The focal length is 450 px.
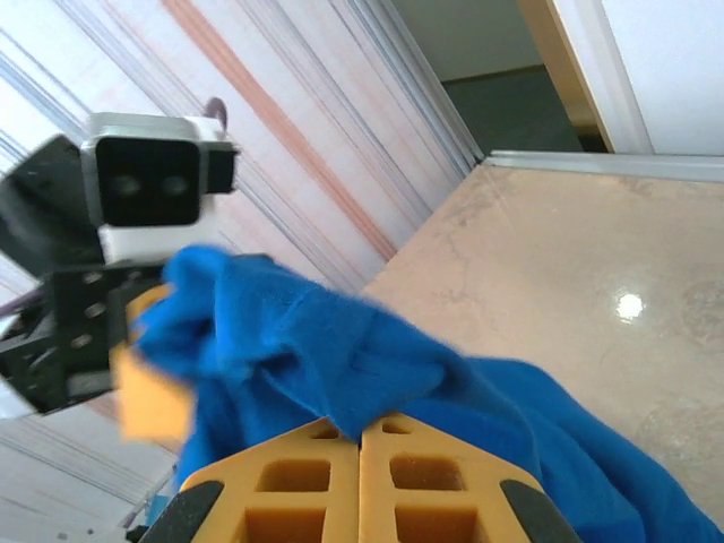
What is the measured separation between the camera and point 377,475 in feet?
0.213

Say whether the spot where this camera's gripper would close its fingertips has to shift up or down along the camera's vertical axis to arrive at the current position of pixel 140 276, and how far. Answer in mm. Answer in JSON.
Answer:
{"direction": "up", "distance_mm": 30}

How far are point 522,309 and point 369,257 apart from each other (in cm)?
37.2

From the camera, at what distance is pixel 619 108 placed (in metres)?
0.642

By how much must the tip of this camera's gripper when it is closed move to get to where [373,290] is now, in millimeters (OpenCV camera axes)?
(24, 3, 678)

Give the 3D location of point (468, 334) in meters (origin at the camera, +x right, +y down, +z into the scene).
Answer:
(0.140, 0.084, 0.569)

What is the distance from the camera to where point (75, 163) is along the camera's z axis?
24.2 centimetres

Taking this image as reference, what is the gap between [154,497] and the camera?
0.759 meters

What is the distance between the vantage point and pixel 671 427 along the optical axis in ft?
1.192

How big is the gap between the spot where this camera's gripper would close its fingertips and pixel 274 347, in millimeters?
26

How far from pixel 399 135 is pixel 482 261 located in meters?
0.309

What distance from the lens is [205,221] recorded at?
0.669 feet

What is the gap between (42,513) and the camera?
715mm

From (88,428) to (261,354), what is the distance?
78.5cm

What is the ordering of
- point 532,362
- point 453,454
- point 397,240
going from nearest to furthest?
point 453,454 < point 532,362 < point 397,240

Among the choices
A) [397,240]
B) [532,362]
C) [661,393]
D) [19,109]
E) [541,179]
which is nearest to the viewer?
[661,393]

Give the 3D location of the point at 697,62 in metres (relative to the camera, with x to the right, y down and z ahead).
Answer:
(0.393, -0.239, 0.514)

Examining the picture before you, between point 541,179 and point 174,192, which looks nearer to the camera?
point 174,192

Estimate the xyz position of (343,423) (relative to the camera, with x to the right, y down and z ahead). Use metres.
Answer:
(-0.003, 0.027, 0.077)

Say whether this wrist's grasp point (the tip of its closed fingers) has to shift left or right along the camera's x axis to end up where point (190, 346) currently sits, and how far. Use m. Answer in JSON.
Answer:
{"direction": "left", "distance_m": 0.050}

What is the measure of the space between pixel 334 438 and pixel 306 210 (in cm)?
72.3

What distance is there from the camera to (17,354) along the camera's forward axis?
0.187 metres

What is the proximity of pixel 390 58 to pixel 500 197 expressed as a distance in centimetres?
30.6

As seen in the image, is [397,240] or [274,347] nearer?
[274,347]

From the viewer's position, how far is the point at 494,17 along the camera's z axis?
8.851ft

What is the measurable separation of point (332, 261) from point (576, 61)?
50.0 cm

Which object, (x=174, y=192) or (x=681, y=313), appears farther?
(x=681, y=313)
